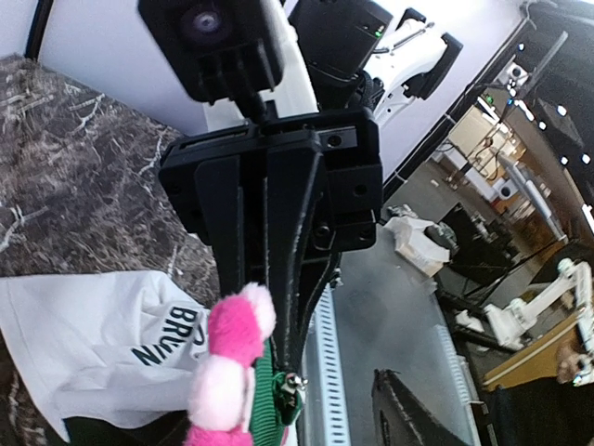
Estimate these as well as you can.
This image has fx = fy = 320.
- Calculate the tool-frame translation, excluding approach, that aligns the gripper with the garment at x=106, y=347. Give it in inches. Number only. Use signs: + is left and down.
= (7.6, 5.5)
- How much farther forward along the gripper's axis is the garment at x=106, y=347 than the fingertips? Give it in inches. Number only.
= 5.1
